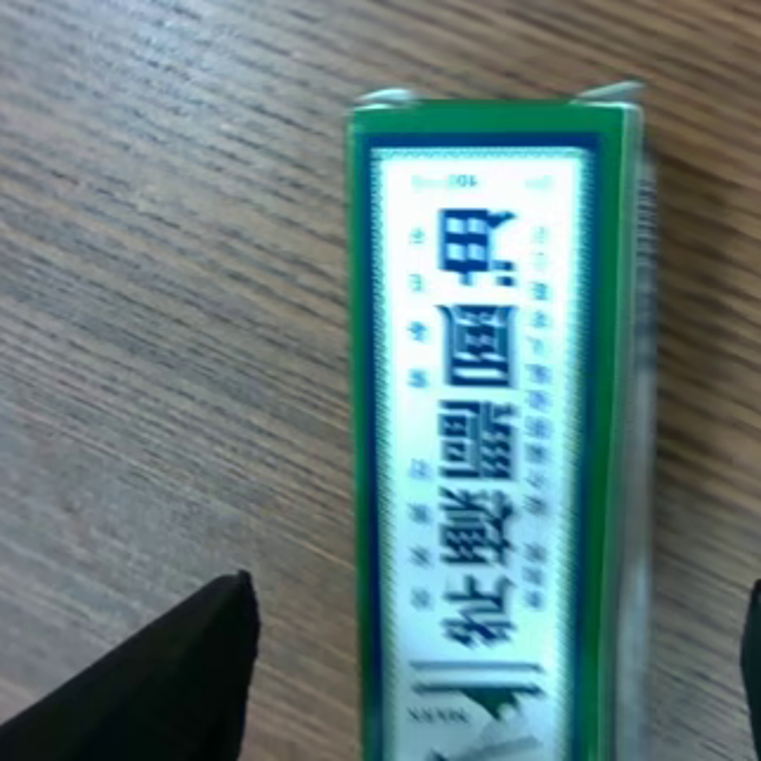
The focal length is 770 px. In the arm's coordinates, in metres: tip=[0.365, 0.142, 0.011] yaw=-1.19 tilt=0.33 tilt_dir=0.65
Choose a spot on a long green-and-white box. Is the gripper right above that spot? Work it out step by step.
Long green-and-white box: at (504, 431)
Going straight down, the gripper lands at: (496, 615)
Error right in the picture ≈ 0.001 m
Error up in the picture ≈ 0.025 m
Picture right, in the arm's axes = (cos(yaw), sin(yaw)) = (cos(-1.19), sin(-1.19)) = (0.372, -0.928)
Picture up, in the arm's axes = (-sin(yaw), cos(yaw)) = (0.928, 0.372)
Move = error right × picture right + error up × picture up = 0.001 × (0.372, -0.928) + 0.025 × (0.928, 0.372) = (0.024, 0.008) m
New position = tip + move = (0.365, 0.142) + (0.024, 0.008) = (0.389, 0.150) m
Distance to move = √(0.024² + 0.008²) = 0.025 m
Lined up (within 0.02 m)? 0.025 ≥ 0.02, so no
